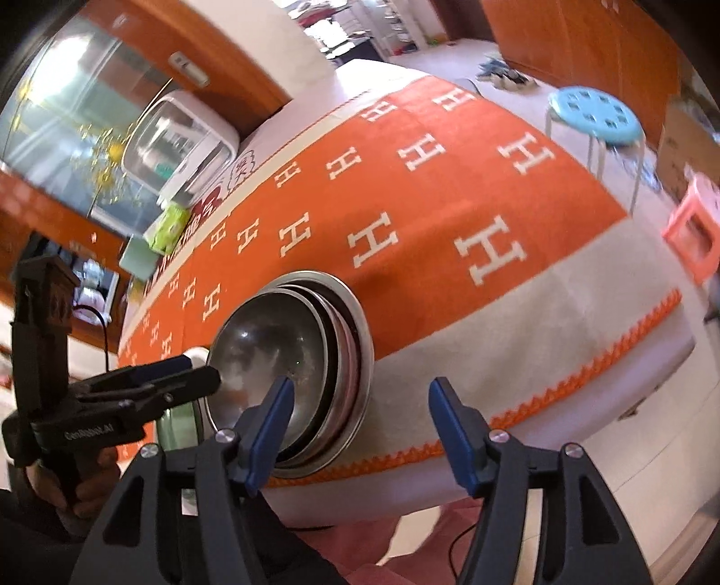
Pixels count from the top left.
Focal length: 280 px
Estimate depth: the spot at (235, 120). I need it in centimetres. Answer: ~59.6 cm
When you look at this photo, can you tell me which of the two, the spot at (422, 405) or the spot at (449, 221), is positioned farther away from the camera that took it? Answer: The spot at (449, 221)
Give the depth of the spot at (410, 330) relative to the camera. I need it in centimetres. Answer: ~19.8 cm
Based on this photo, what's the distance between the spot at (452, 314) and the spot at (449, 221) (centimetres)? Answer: ~8.1 cm
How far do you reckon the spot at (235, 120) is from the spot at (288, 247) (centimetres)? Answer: ~62.5 cm
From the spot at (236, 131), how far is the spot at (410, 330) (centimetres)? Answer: ~75.9 cm
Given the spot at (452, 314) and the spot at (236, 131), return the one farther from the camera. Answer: The spot at (236, 131)
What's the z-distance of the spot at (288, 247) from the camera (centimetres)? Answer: ~30.7 cm
